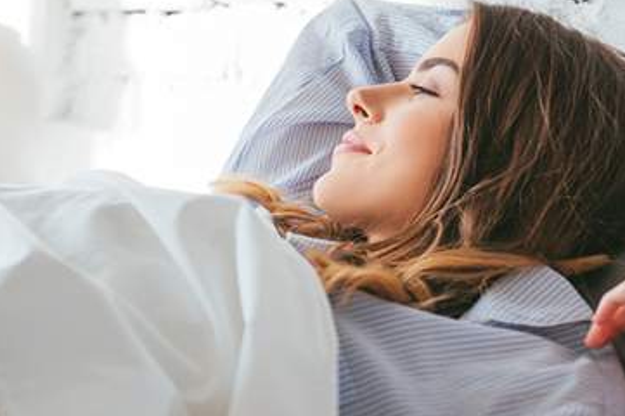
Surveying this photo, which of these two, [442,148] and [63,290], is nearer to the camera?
[63,290]

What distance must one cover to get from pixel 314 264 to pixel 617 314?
0.27m

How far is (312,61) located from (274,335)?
76cm

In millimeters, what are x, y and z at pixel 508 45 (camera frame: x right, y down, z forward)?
(206, -172, 1308)

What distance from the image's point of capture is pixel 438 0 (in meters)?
1.70

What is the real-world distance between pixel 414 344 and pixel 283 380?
0.22 m

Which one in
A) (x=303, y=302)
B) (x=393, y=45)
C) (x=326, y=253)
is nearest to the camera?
(x=303, y=302)

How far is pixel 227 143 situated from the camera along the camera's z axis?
197 centimetres

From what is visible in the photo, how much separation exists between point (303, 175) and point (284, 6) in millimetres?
538

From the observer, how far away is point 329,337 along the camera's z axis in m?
0.92

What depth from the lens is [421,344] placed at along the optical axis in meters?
1.05

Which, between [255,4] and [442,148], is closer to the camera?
[442,148]

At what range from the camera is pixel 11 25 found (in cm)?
234

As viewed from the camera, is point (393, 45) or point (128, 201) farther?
point (393, 45)

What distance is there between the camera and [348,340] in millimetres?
1026

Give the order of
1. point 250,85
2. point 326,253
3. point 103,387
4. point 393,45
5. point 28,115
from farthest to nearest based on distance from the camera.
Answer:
1. point 28,115
2. point 250,85
3. point 393,45
4. point 326,253
5. point 103,387

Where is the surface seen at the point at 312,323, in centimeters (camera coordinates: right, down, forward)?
(0, 9, 92)

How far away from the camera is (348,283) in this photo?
42.9 inches

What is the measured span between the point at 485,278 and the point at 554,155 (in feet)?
0.61

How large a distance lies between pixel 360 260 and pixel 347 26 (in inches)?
17.8

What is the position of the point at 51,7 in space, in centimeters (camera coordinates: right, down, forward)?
(-50, -39, 230)

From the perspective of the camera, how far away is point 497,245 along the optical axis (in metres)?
1.25

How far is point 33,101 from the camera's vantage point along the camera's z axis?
91.6 inches
